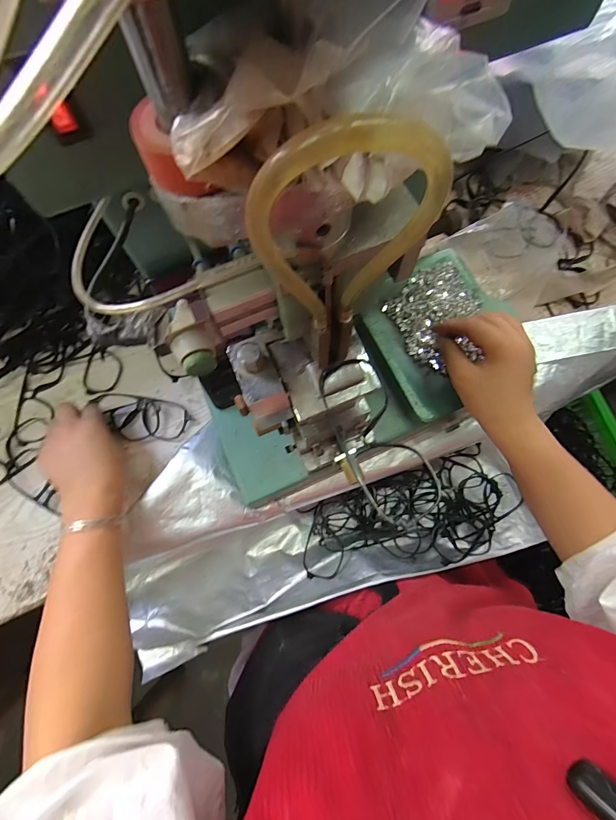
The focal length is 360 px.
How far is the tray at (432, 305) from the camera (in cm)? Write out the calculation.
Edge pixels: (401, 392), (499, 301)
Actual size ~ 15.8 cm
Size in the image = sqrt((499 - 401)**2 + (392 - 301)**2) = 134 px
Depth = focal length * actual size / size in the image = 360 * 15.8 / 134 = 42.4 cm
